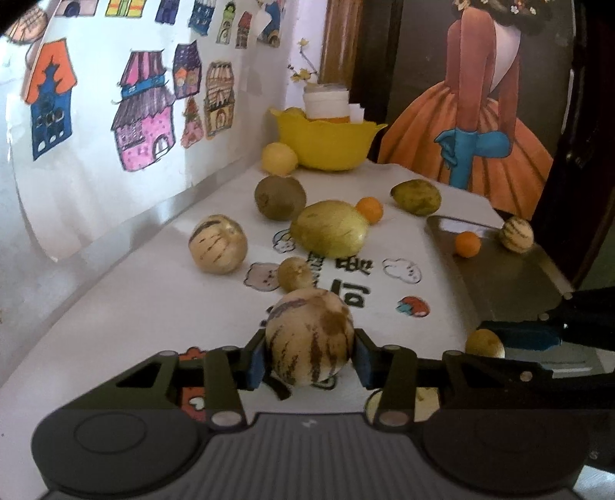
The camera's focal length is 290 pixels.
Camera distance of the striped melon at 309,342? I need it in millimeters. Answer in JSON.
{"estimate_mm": 128}
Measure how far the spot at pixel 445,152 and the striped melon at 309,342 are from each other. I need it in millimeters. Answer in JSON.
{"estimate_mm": 834}
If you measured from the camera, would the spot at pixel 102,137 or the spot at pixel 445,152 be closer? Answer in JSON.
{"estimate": "spot at pixel 102,137"}
